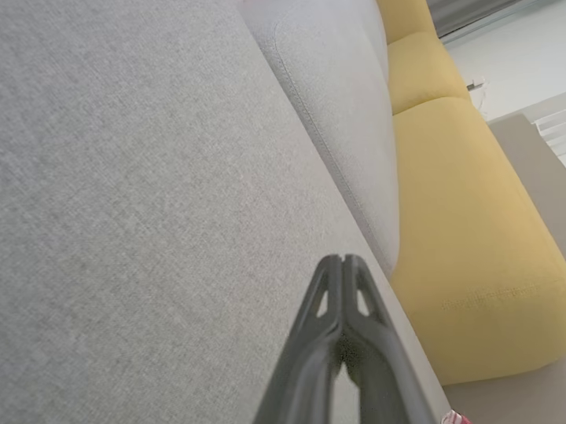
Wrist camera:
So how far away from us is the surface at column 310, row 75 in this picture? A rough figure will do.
Around 629 mm

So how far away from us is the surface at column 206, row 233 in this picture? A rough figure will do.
Around 224 mm

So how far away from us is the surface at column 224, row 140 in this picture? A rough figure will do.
Around 272 mm

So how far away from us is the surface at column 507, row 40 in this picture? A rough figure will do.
Around 2549 mm

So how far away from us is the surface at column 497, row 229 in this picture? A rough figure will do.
Around 813 mm

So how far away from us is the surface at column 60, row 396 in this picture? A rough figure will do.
Around 142 mm

